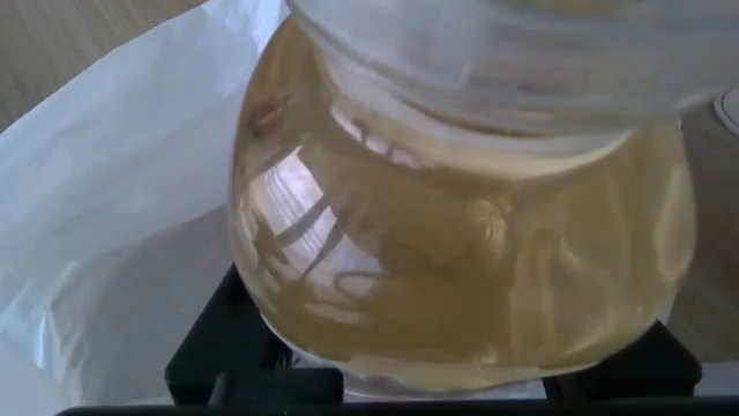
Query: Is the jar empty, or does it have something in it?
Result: It has a yellowish liquid in it.
Query: Find the depth of the spot at x=715, y=273.
Result: approximately 18.2 cm
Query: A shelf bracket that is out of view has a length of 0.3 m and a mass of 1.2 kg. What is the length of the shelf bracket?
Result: 0.3 m
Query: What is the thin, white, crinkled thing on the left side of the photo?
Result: A plastic bag or sheet
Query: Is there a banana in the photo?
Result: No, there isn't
